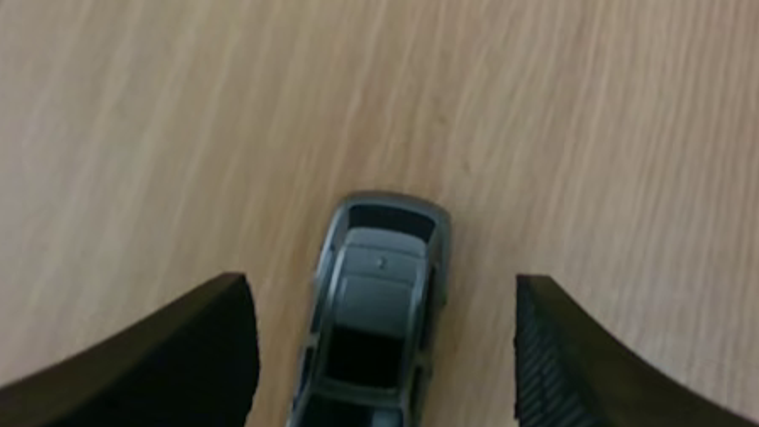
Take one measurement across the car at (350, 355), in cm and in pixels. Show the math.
Physical span ≈ 2.5 cm
Edges: (304, 347), (430, 371)
Span in the image = √((430 − 304)² + (371 − 347)²) = 128 px
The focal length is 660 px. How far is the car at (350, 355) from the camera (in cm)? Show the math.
Distance from the camera = focal length × physical span / span in the image = 660 × 2.5 / 128 = 12.9 cm
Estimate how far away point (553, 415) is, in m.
0.094
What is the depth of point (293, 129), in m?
0.150
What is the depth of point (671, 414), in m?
0.073
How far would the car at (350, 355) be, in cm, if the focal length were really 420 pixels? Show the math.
Distance from the camera = focal length × physical span / span in the image = 420 × 2.5 / 128 = 8.2 cm
